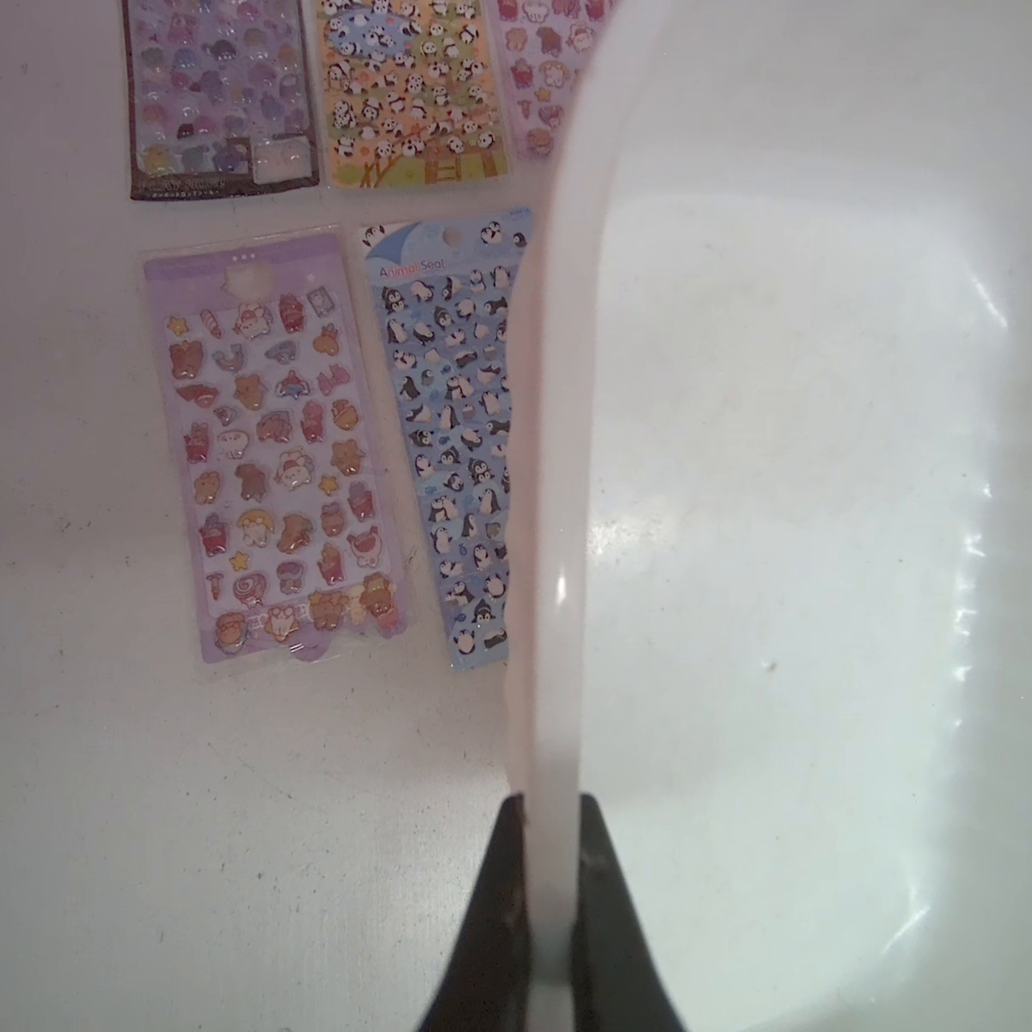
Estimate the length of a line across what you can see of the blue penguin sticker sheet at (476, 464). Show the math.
True size ≈ 22.3 cm
Edges: (446, 219), (501, 659)
Size in the image = sqrt((501 - 446)^2 + (659 - 219)^2) = 443 px
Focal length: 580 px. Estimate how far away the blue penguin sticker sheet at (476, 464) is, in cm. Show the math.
Depth = focal length * true size / size in the image = 580 * 22.3 / 443 = 29.2 cm
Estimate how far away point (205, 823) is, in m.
0.26
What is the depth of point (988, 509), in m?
0.16
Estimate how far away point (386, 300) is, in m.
0.31
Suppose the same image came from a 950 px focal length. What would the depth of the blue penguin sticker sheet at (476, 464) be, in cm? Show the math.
Depth = focal length * true size / size in the image = 950 * 22.3 / 443 = 47.8 cm
